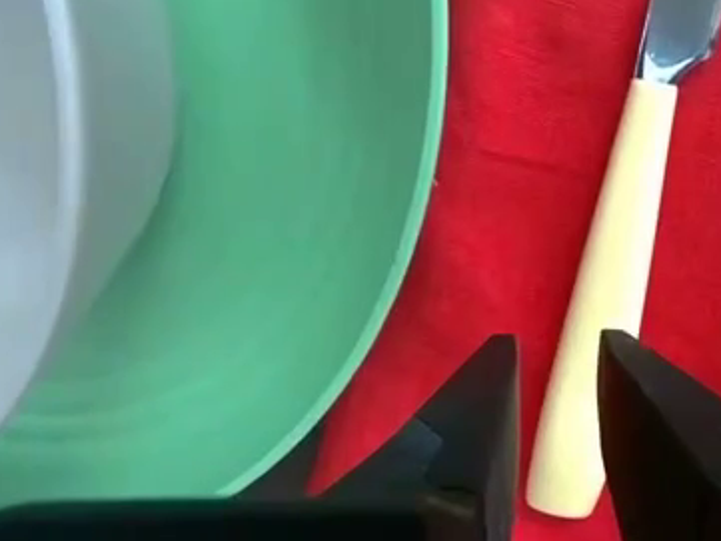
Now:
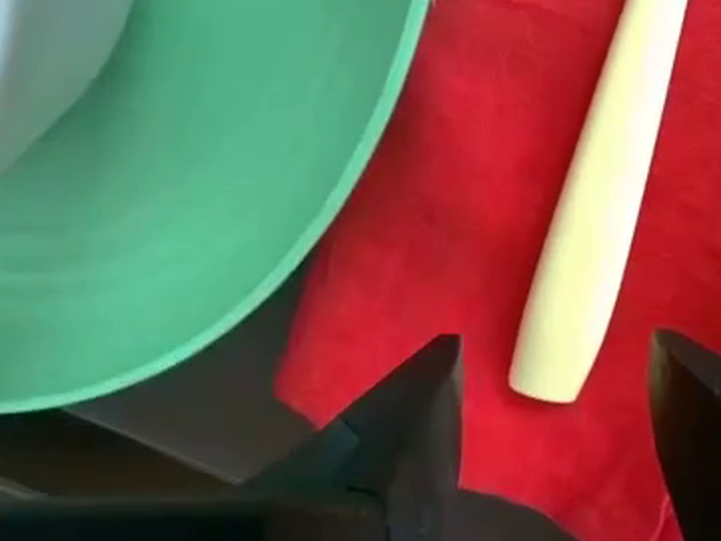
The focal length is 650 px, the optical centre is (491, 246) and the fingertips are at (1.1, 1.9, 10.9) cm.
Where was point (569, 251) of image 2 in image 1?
[575, 373]
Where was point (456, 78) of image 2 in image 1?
[464, 226]
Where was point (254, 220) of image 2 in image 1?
[288, 353]
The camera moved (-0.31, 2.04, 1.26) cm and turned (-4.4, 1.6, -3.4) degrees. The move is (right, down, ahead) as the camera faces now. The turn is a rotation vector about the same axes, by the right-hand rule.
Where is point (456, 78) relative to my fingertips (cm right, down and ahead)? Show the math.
Match in image 1: (464, 226)
Lens distortion: small
Without the rotation = (464, 226) rotated by (4.4, -1.6, 3.4) degrees = (448, 174)
Disparity in y = 174 - 78 = 96 px
Pixels from centre = 174 - 246 = -72 px
Depth = (focal length * move down - pixels from centre * move ahead) / disparity = (650 * 2.04 - (-72) * 1.26) / 96 = (1326 - (-90.72)) / 96 = 1416.72 / 96 = 14.8 cm
Right of the camera = (x - centre x) * depth / focal length = (456 - 491) * 14.8 / 650 = -0.8 cm
Down from the camera = (y - centre y) * depth / focal length = (78 - 246) * 14.8 / 650 = -3.8 cm
Offset = (right, down, depth) - fingertips = (-0.8, -3.8, 14.8) - (1.1, 1.9, 10.9) = (-1.9, -5.7, 3.9) cm
Would closing now pinch that exact spot? no
